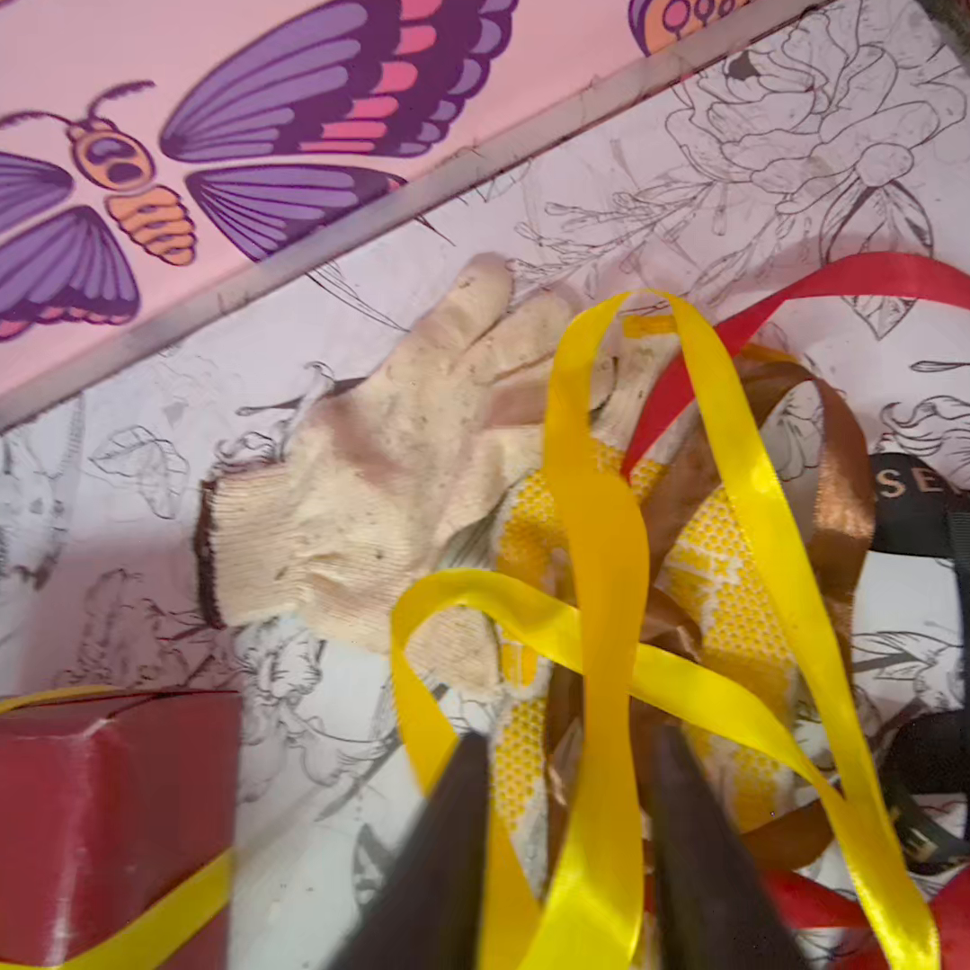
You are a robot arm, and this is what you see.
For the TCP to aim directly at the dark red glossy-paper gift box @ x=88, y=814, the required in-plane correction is 159 mm to the left and 111 mm down.
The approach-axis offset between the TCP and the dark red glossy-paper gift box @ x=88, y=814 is 61 mm.
